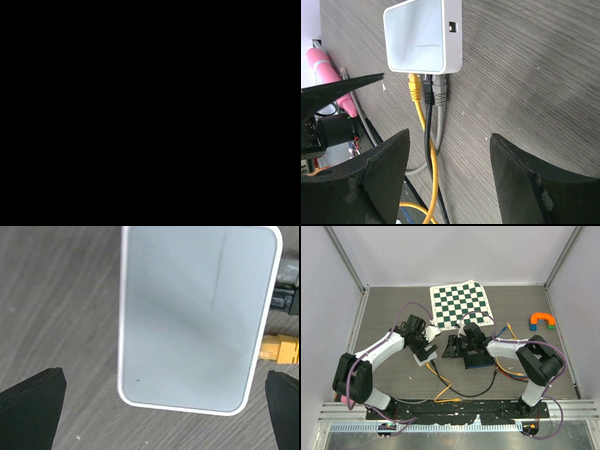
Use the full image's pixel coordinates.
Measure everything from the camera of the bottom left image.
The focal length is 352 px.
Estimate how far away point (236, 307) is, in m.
0.162
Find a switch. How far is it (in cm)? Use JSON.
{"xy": [196, 311], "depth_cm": 16.5}
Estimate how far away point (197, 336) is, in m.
0.171
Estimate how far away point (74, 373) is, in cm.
21.0
